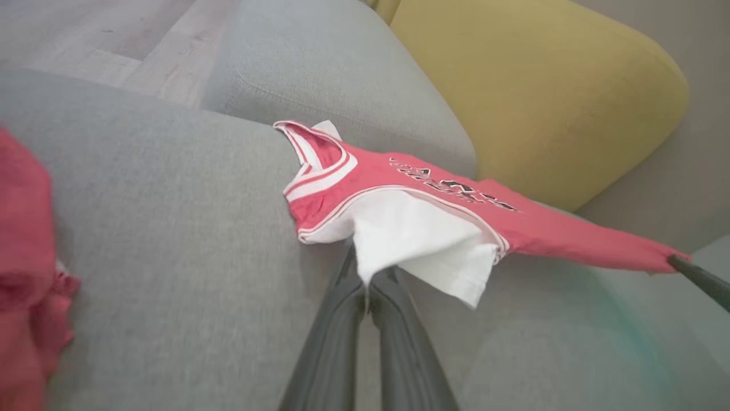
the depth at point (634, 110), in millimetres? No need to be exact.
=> 498 millimetres
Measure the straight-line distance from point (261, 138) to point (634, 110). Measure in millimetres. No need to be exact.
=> 658 millimetres
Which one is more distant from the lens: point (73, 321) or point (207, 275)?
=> point (207, 275)
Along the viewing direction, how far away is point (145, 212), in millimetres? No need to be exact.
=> 171 millimetres
